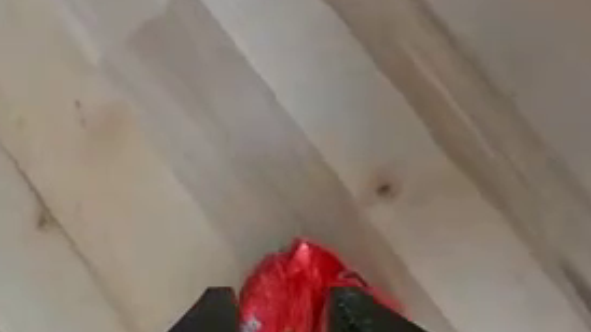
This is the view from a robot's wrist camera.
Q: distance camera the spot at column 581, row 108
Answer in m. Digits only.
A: 0.225
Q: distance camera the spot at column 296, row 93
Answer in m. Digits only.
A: 0.233
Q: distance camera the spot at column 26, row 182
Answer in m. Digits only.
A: 0.243
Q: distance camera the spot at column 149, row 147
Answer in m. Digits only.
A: 0.239
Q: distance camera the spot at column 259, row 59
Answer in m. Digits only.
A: 0.233
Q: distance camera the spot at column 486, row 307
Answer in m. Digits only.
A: 0.232
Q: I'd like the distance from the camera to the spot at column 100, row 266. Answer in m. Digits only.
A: 0.243
